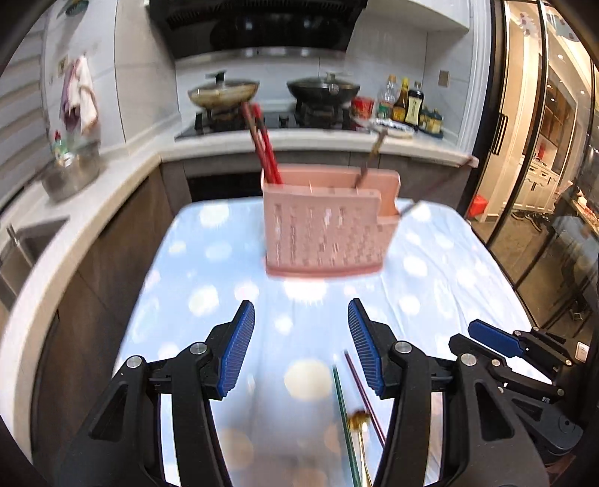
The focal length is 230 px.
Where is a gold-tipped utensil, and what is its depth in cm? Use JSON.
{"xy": [359, 423], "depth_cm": 17.8}
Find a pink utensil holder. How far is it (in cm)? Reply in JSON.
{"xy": [326, 232], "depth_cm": 28.4}
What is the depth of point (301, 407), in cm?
20.0
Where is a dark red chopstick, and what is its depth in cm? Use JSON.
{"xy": [362, 390], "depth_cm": 21.3}
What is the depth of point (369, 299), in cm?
31.3
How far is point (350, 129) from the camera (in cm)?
80.1
